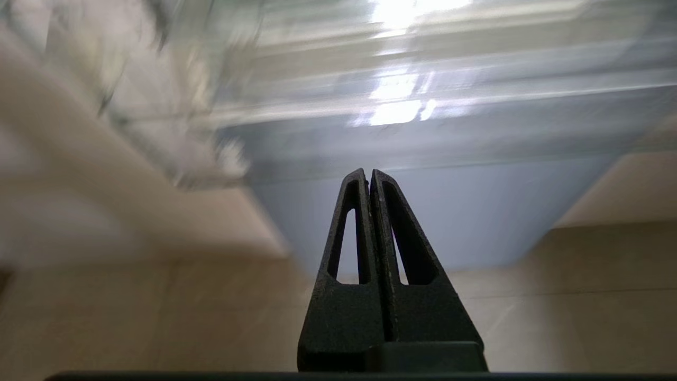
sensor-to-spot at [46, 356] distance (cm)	102
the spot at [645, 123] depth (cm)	49
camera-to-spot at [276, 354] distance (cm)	93
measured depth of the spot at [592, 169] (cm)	59
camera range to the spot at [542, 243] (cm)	98
